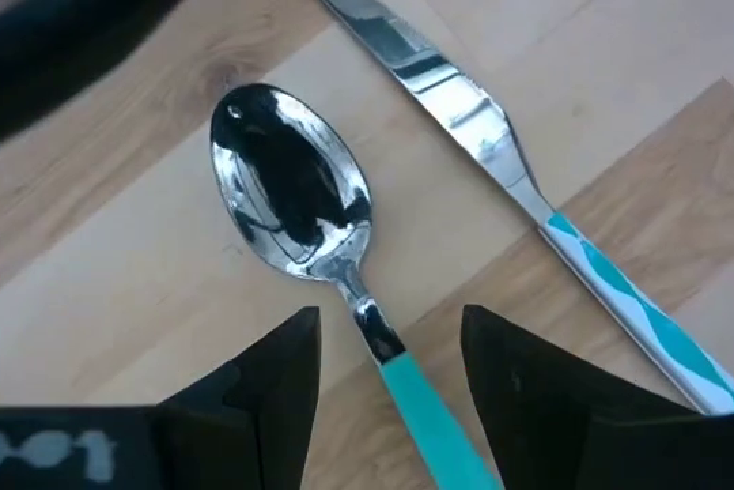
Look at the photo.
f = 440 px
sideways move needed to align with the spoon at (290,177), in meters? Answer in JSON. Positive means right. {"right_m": -0.03}
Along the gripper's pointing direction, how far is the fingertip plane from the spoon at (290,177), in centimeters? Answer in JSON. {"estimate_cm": 2}
